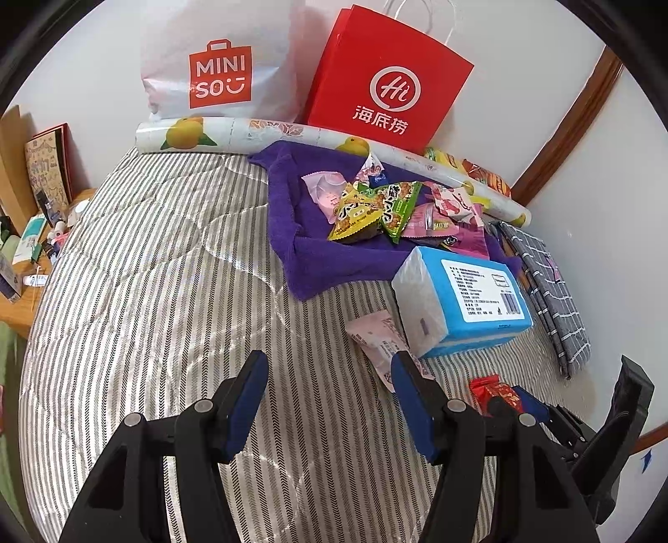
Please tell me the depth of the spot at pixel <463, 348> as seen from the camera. That's 9 in.
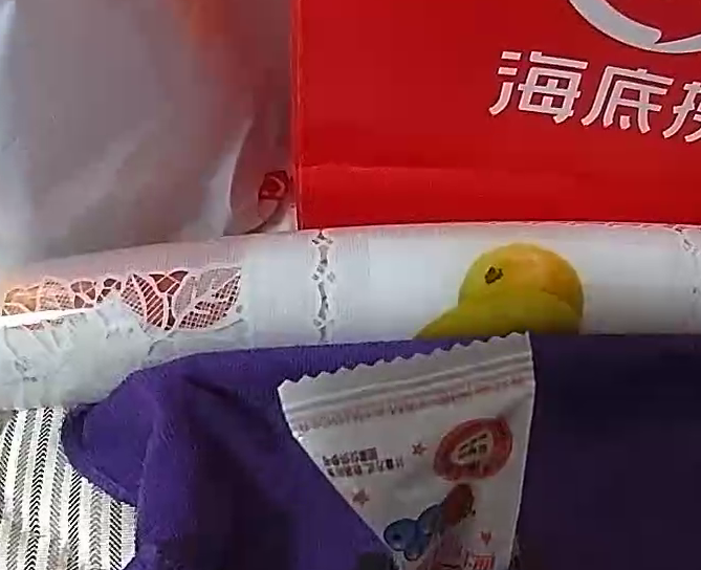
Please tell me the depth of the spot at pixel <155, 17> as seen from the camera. That's 7 in.
